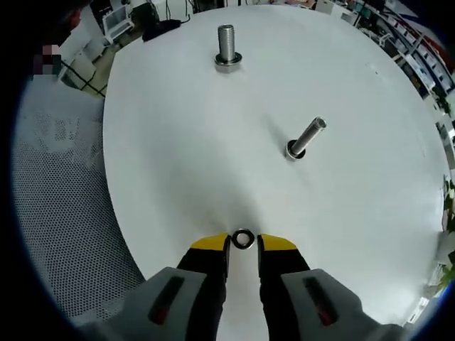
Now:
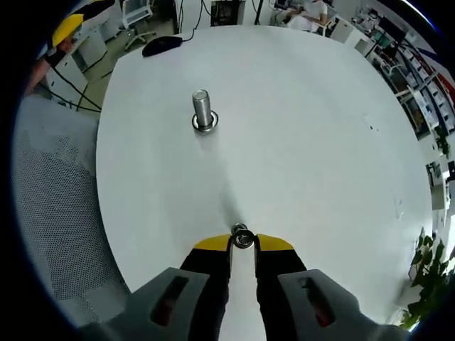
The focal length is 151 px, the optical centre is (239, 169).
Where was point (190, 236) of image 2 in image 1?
[232, 174]
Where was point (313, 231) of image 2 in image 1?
[363, 154]
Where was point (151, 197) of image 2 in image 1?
[174, 138]
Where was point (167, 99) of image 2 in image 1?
[180, 57]
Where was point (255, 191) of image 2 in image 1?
[297, 113]
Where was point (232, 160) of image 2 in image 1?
[265, 88]
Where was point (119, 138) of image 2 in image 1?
[130, 99]
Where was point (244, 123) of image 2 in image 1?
[266, 62]
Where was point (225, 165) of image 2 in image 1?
[258, 93]
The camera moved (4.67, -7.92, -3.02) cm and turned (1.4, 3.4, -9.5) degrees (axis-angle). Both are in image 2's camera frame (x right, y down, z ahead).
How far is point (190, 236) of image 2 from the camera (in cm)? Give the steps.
Same point in image 1: (232, 174)
Lens distortion: too large to triangulate
Depth by eye ≈ 16.9 cm
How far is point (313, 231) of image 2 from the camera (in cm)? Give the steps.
Same point in image 1: (363, 154)
Lens distortion: too large to triangulate
Depth by eye ≈ 18.6 cm
